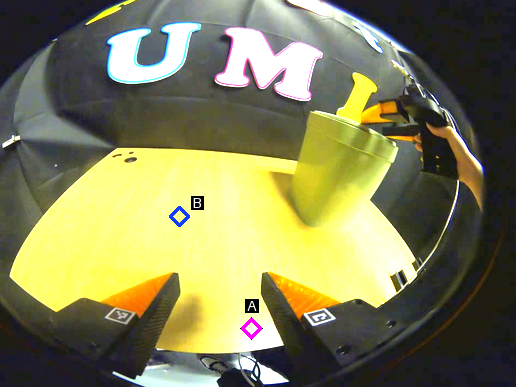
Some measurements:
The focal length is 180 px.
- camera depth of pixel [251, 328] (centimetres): 19
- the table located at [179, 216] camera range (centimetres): 37
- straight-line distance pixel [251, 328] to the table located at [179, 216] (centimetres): 31
